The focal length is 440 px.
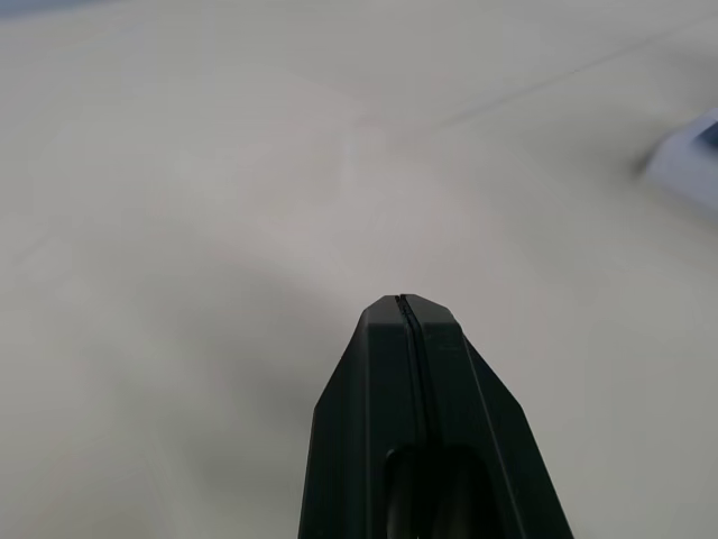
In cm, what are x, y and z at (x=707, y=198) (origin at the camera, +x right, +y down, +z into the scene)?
(17.3, -3.6, 21.6)

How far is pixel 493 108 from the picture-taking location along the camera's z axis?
0.888 ft

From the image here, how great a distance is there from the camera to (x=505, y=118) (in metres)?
0.264

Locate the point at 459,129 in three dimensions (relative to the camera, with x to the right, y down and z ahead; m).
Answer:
(0.058, -0.082, 0.256)

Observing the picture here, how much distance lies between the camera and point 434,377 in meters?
0.065

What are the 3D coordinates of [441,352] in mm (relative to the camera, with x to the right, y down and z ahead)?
(13, 13, 69)

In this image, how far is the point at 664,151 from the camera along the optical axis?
237 millimetres

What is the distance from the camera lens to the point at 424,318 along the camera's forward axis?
7.7cm

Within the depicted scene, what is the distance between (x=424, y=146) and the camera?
0.803 feet

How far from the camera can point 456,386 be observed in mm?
64

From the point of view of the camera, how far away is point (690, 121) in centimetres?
25.9

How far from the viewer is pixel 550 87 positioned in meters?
0.287
